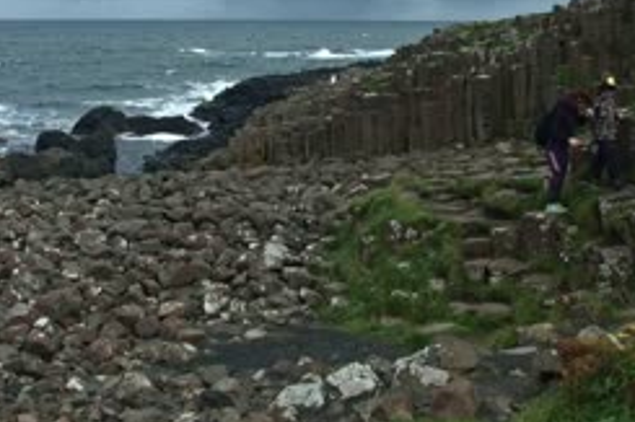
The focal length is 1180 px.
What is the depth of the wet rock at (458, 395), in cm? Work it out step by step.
Edge pixels: (433, 404), (479, 404)
Real size ≈ 32.4 cm
Size in pixels = 479 - 433 = 46 px
Depth = focal length · real size / size in pixels = 1180 · 32.4 / 46 = 831.1 cm
